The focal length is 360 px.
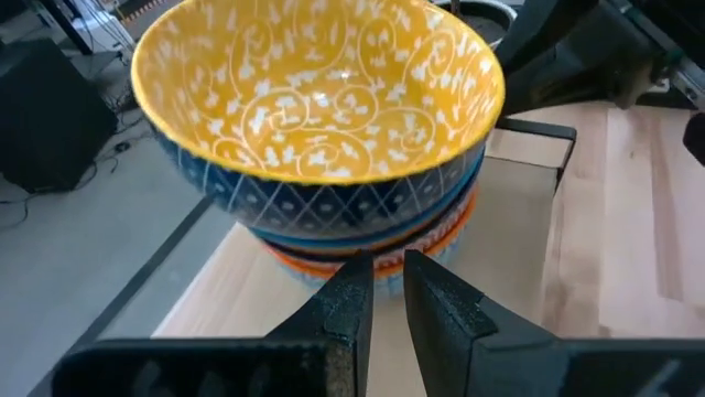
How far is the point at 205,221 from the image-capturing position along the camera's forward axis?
160.7 cm

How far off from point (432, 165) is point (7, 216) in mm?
2555

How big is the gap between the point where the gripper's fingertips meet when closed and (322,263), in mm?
33

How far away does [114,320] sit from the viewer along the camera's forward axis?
4.484 ft

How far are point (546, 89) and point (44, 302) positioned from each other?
77.50 inches

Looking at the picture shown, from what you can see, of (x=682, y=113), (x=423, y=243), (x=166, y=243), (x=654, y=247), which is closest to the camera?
(x=423, y=243)

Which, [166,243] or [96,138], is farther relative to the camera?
[96,138]

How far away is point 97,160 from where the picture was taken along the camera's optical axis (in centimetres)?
204.5

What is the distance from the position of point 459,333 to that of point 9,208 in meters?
2.621

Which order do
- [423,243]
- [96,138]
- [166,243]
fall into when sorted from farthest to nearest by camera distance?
[96,138], [166,243], [423,243]

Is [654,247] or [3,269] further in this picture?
[3,269]

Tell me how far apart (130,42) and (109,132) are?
0.963m

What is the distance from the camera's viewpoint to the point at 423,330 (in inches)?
3.30

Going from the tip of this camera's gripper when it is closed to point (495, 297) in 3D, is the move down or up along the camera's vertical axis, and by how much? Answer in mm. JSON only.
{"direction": "down", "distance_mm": 32}

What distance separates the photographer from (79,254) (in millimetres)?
1611

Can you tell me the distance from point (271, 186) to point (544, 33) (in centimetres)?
14.5

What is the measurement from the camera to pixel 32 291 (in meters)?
1.525

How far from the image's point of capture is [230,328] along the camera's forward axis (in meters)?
0.204

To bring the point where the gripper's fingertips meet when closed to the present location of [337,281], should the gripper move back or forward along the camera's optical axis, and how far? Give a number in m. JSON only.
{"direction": "back", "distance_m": 0.027}

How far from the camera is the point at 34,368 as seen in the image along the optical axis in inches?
51.09

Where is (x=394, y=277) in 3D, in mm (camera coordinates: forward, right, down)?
(149, 16, 31)

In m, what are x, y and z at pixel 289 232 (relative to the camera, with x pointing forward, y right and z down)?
(0.111, -0.021, 0.009)

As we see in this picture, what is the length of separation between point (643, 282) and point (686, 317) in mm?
38

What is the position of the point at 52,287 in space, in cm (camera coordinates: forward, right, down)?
(151.9, -130.6, 36.7)

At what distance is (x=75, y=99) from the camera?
6.373 feet

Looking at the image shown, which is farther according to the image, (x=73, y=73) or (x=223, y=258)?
(x=73, y=73)

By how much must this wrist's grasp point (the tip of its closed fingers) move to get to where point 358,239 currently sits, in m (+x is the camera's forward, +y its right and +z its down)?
(0.008, -0.009, -0.007)
